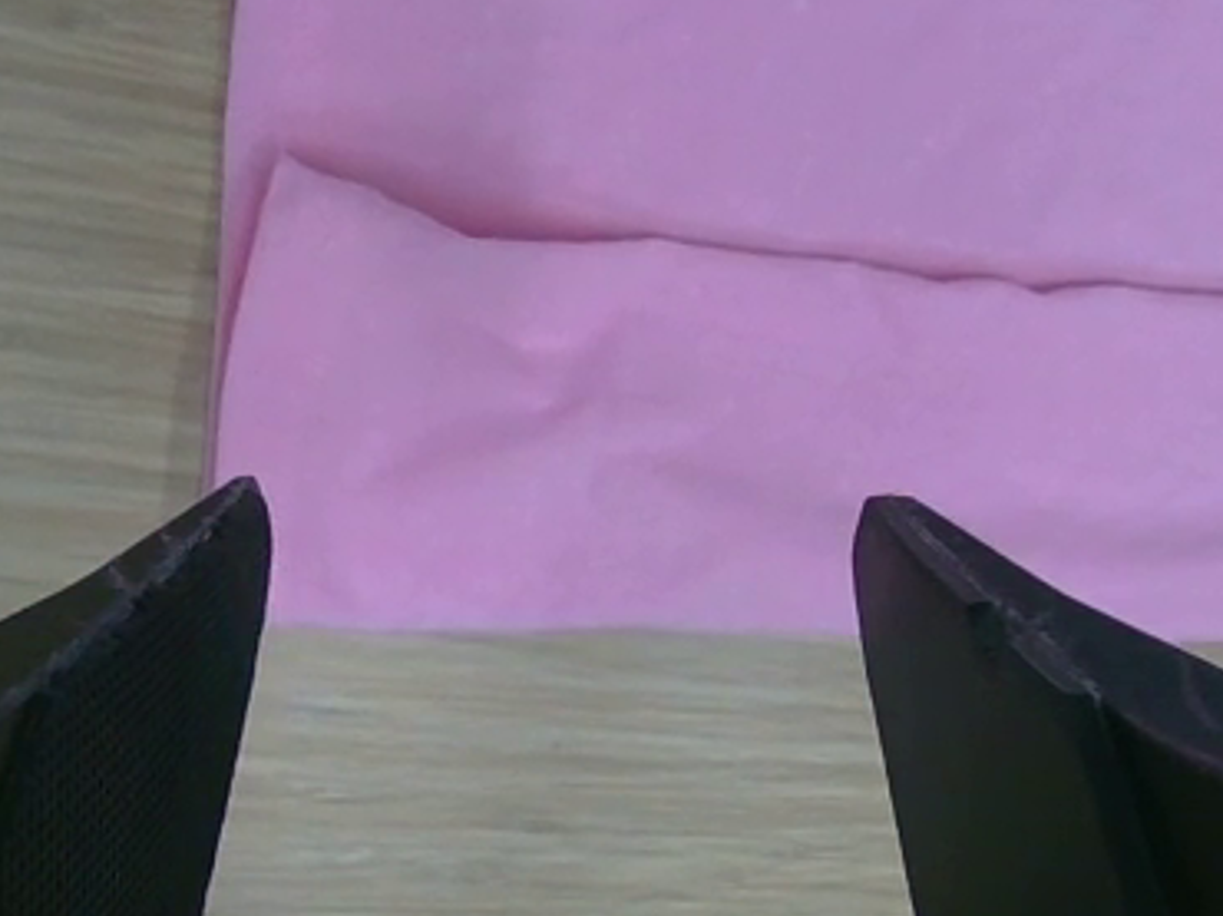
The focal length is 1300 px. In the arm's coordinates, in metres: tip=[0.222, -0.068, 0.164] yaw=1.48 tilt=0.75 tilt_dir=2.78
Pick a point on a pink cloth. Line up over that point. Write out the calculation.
Pink cloth: pixel (999, 38)
Spot straight below the gripper: (415, 329)
Error right in the picture ≈ 0.142 m
Error up in the picture ≈ 0.067 m
Picture right, in the arm's axes = (cos(yaw), sin(yaw)) = (cos(1.48), sin(1.48)) = (0.091, 0.996)
Picture up, in the arm's axes = (-sin(yaw), cos(yaw)) = (-0.996, 0.091)
Move = error right × picture right + error up × picture up = 0.142 × (0.091, 0.996) + 0.067 × (-0.996, 0.091) = (-0.054, 0.148) m
New position = tip + move = (0.222, -0.068) + (-0.054, 0.148) = (0.168, 0.080) m
Distance to move = √((-0.054)² + 0.148²) = 0.158 m
Lined up before moving (within 0.02 m)? 0.158 ≥ 0.02, so no
